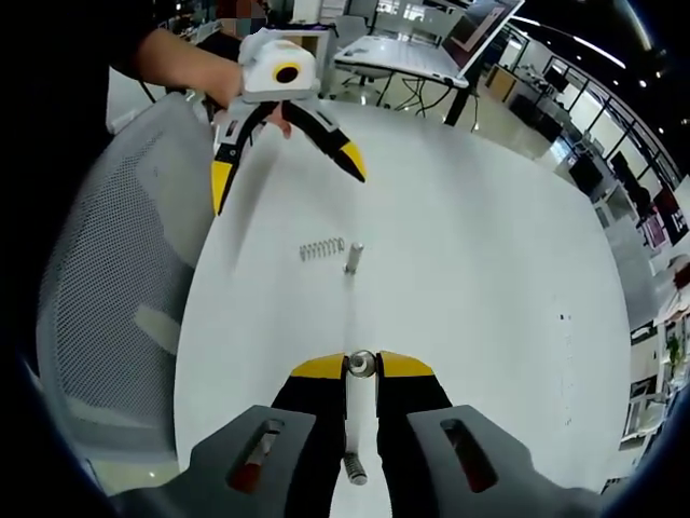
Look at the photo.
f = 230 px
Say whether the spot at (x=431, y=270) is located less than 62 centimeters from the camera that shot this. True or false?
True
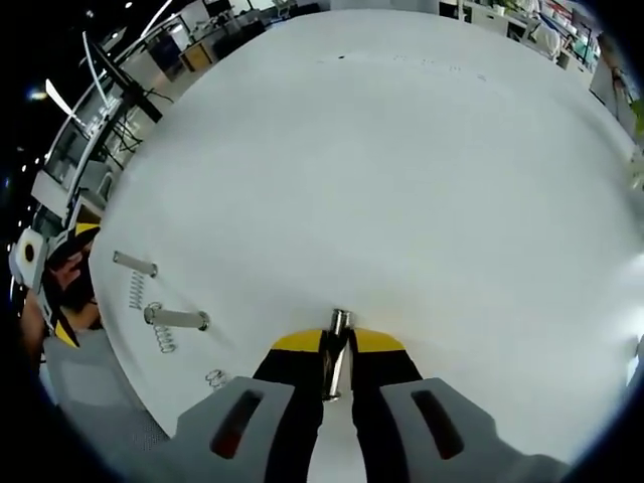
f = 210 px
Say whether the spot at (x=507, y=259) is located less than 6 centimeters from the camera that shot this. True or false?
False
